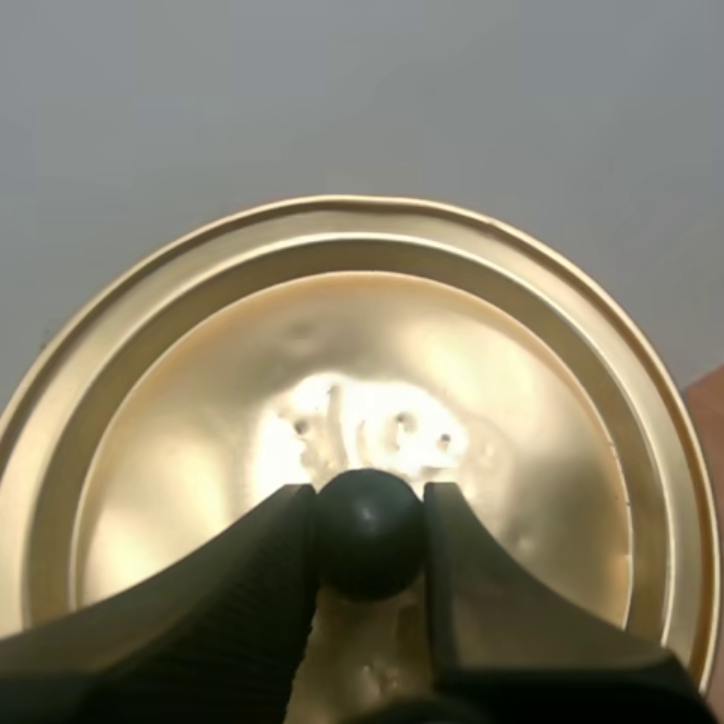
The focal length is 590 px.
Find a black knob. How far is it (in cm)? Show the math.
Location: (370, 527)
Endpoints: (368, 469), (368, 599)
Apparent size = 599 - 469 = 130 px
Actual size: about 2.5 cm
Depth = focal length * actual size / apparent size = 590 * 2.5 / 130 = 11.3 cm
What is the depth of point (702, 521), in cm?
13.8
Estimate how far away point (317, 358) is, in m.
0.15
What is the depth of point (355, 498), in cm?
11.5
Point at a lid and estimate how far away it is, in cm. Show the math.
Location: (306, 340)
Endpoints: (4, 415), (698, 450)
Apparent size = sqrt((698 - 4)^2 + (450 - 415)^2) = 695 px
Actual size: about 15.9 cm
Depth = focal length * actual size / apparent size = 590 * 15.9 / 695 = 13.5 cm
